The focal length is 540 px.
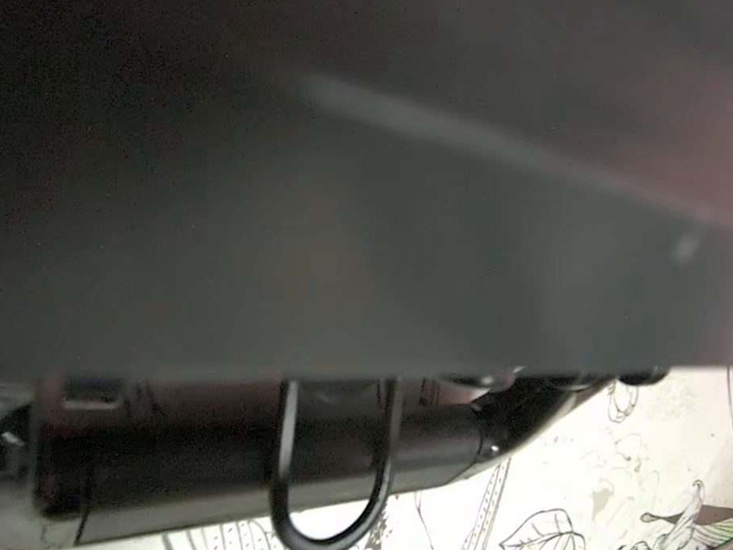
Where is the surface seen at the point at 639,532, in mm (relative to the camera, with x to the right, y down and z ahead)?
(123, 110, 232)

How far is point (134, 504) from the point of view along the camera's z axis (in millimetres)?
92

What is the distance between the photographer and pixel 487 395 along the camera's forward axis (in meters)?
0.141

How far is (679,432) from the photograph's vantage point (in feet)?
0.770

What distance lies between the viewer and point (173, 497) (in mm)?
95

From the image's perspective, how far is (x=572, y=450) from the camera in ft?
0.637

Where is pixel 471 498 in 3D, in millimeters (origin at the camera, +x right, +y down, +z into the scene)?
(34, 68, 170)

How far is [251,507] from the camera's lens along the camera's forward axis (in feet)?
0.342

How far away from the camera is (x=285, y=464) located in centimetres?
10.3

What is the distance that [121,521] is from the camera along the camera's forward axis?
92mm

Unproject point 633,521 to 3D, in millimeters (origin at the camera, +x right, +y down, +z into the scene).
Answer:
(118, 102, 227)

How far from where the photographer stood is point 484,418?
134 mm
